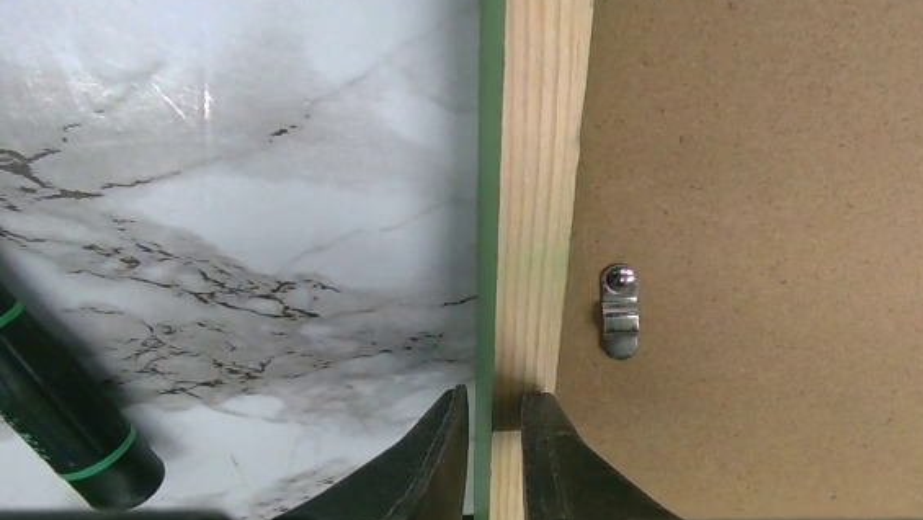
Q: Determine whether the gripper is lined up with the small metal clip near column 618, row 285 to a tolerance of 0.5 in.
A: nope
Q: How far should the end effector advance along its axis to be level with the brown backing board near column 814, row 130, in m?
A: ~0.050 m
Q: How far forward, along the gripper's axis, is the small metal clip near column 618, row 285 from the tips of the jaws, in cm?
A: ~2.7 cm
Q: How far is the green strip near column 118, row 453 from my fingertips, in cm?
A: ~8.3 cm
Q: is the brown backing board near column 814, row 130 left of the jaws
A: nope
